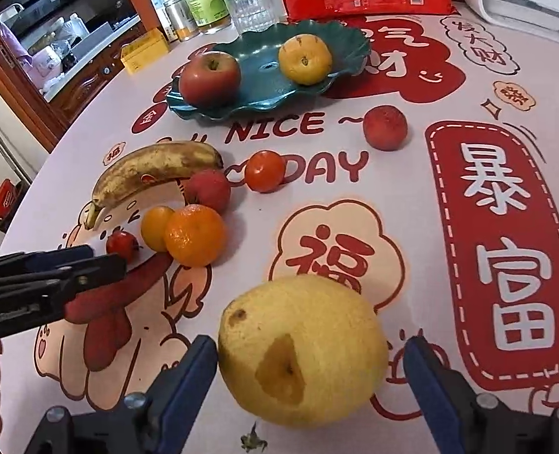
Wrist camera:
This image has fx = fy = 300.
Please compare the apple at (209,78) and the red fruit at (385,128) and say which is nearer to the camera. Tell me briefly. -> Going with the red fruit.
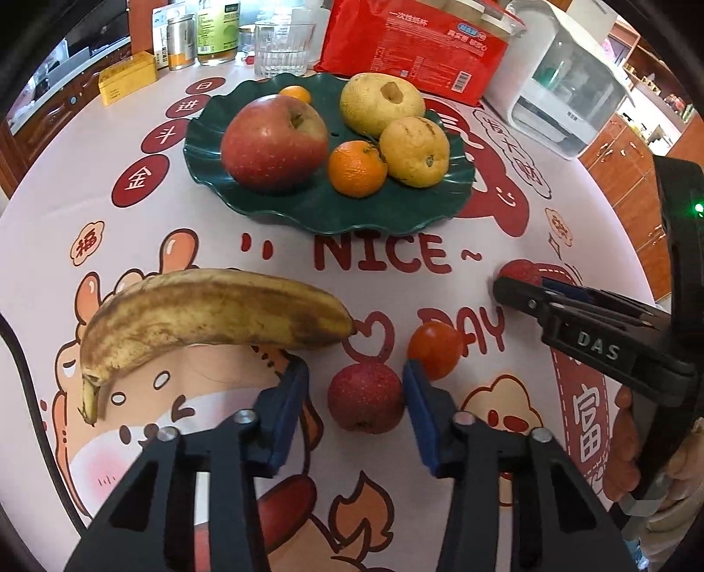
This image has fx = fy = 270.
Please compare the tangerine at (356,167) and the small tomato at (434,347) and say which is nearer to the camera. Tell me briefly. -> Going with the small tomato.
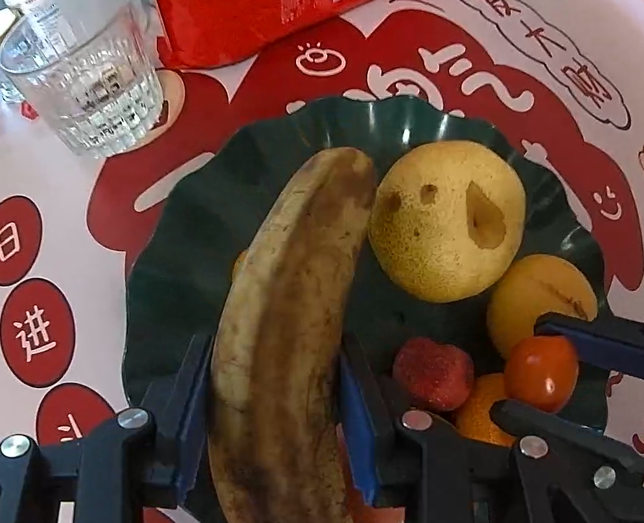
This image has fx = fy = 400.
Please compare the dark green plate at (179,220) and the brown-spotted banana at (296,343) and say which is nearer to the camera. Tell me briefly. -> Going with the brown-spotted banana.
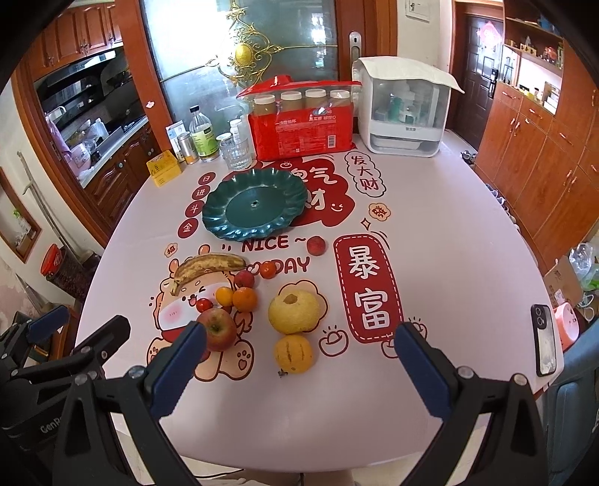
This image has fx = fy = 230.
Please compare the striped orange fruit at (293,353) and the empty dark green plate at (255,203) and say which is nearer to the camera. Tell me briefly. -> Going with the striped orange fruit.
